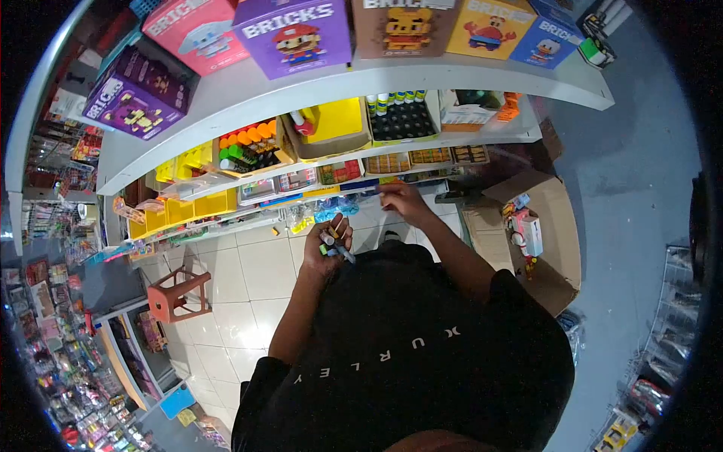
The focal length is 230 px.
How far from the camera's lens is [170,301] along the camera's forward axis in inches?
57.13

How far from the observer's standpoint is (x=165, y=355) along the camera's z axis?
154.4cm

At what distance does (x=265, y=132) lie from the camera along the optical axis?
35.5 cm

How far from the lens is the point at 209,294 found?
5.012 ft

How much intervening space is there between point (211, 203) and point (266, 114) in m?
0.712

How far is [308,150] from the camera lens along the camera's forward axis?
1.416ft

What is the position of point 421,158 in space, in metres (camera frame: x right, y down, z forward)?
(0.213, -0.226, 0.687)

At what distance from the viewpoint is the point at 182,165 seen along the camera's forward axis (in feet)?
1.153

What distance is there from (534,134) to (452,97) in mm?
305

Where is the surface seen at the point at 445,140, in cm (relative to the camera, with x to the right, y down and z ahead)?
(18.6, -18.1, 42.1)

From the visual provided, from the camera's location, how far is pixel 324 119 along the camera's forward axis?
41.9cm

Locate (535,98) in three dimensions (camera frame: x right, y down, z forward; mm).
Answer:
(465, -338, 382)

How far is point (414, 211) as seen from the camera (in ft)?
1.646

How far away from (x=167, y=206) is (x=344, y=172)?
715 millimetres

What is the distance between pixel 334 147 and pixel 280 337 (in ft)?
1.293

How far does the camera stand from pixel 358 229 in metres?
1.396

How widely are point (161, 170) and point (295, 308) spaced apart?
16.86 inches
